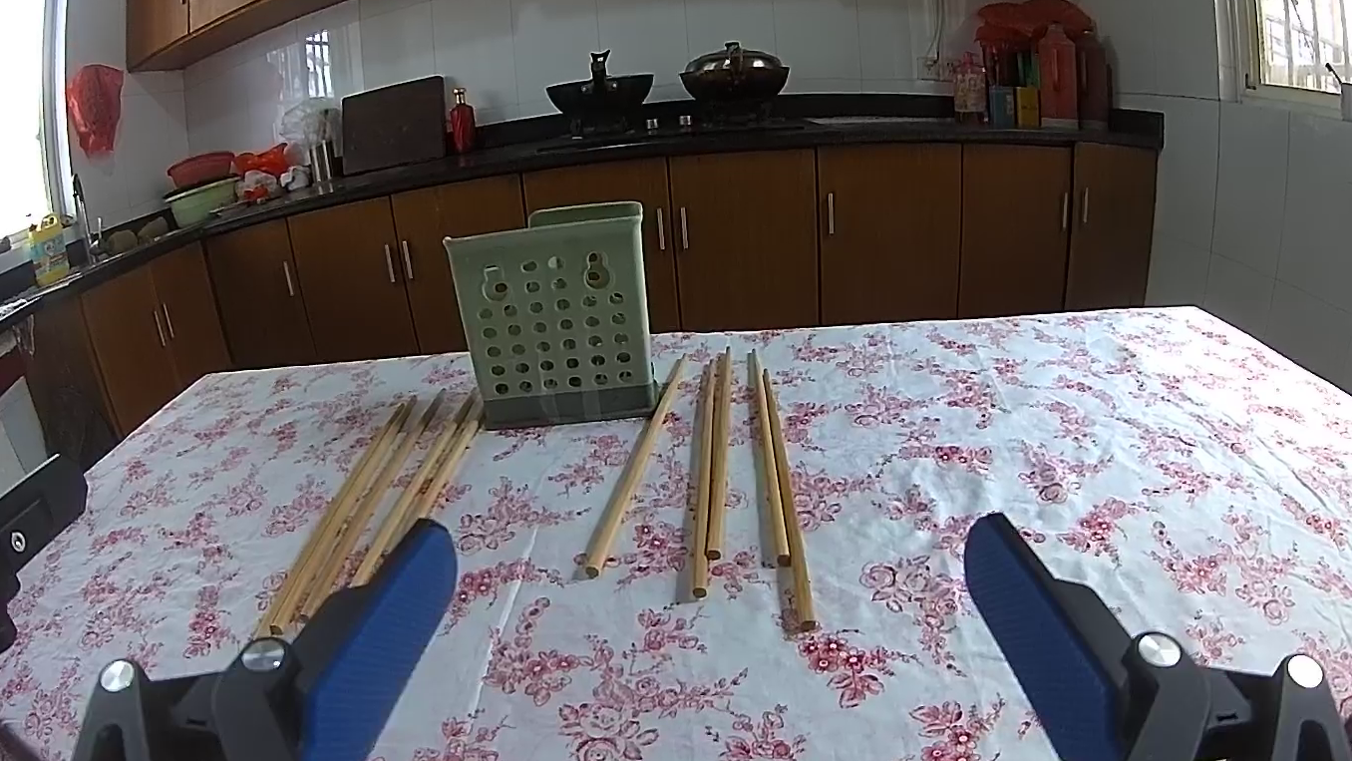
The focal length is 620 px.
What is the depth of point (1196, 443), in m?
0.326
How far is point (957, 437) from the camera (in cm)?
37.8
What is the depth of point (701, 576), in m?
0.269
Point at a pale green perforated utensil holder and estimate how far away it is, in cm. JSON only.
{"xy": [557, 323], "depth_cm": 39.7}
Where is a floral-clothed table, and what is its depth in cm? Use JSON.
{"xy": [1066, 463], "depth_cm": 33.2}
